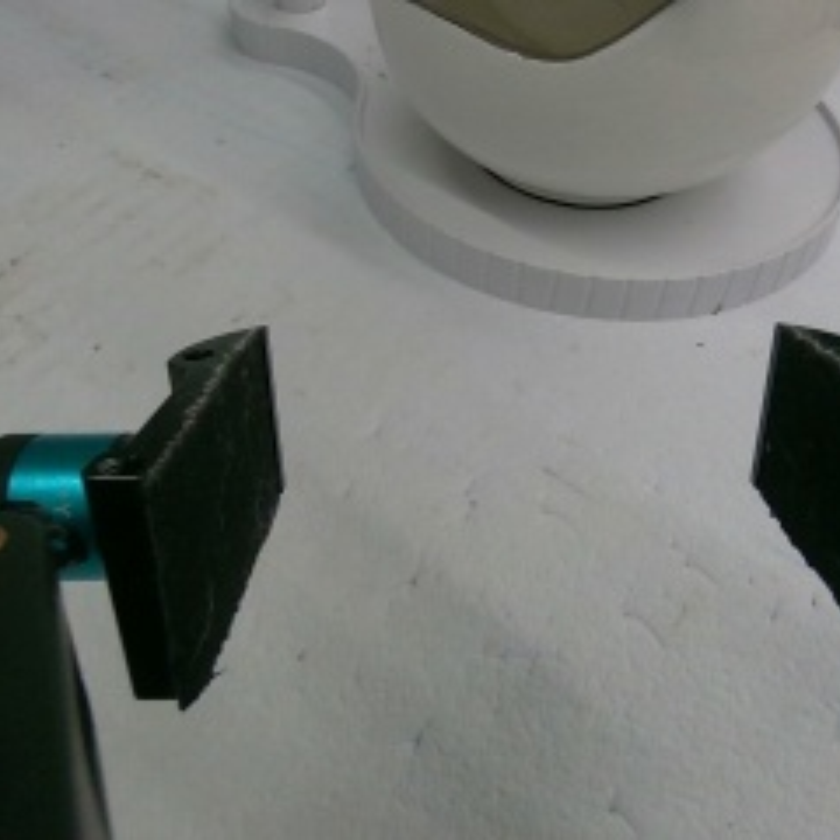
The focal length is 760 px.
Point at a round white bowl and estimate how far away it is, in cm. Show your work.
Location: (614, 127)
Endpoints: (411, 103), (813, 103)
Size in pixels = 813 - 411 = 402 px
True size ≈ 10.5 cm
Depth = focal length · true size / size in pixels = 760 · 10.5 / 402 = 19.9 cm
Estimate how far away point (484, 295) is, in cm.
22.3
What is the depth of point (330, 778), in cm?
14.0
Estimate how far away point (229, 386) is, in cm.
9.4
